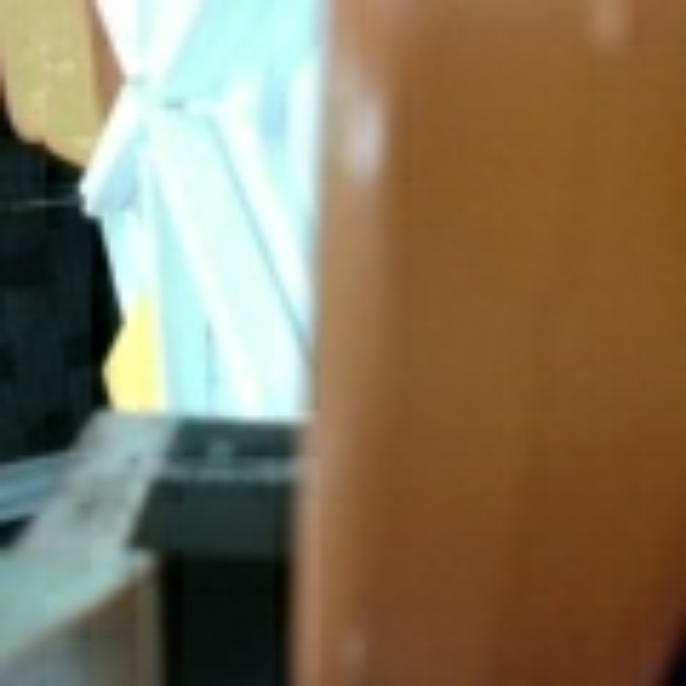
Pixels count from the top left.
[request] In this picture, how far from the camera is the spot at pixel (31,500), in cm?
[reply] 51.6 cm.
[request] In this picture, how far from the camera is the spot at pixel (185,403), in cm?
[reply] 19.5 cm.
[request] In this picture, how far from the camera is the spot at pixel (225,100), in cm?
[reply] 15.3 cm.
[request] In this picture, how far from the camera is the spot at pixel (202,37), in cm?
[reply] 13.1 cm.
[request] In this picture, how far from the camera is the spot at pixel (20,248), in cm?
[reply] 63.6 cm.
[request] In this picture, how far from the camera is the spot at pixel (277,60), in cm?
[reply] 13.9 cm.
